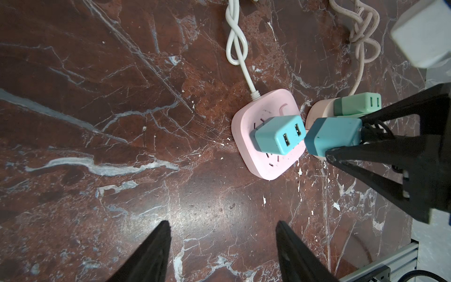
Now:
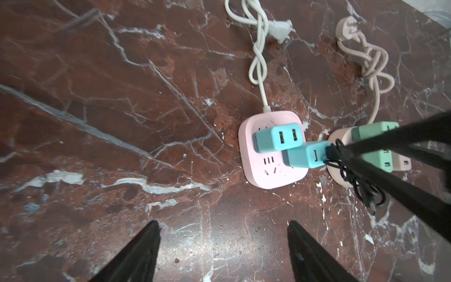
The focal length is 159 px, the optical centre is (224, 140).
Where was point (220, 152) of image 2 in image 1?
[190, 124]
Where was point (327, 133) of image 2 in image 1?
[309, 104]
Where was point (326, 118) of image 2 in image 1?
[309, 88]
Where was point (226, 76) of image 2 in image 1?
[197, 26]
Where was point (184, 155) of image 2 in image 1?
[144, 128]
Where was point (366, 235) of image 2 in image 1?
[334, 203]
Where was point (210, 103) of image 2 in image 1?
[176, 62]
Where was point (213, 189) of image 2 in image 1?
[183, 167]
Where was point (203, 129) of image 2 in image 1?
[167, 96]
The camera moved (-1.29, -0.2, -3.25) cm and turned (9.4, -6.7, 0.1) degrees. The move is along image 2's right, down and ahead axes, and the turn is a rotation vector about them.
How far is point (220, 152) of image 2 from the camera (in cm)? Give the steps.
Match in image 1: (190, 124)
Lens distortion: small
With the camera's turn undone = (190, 124) rotated by (-9.4, 6.7, -0.1) degrees = (209, 150)
Disparity in x = 209 - 220 = -11 px
Pixels from centre = 209 - 224 = -15 px
Depth = (focal length * move right - pixels from centre * move ahead) / disparity = (159 * (-1.29) - (-15) * (-3.25)) / (-11) = (-205.11 - 48.75) / (-11) = -253.86 / (-11) = 23.1 cm
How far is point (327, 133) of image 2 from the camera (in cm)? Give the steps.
Match in image 1: (309, 104)
Lens distortion: small
With the camera's turn undone = (309, 104) rotated by (-9.4, 6.7, -0.1) degrees = (332, 129)
Disparity in x = 332 - 327 = 5 px, too small to triangulate
Depth by eye: about 29.6 cm
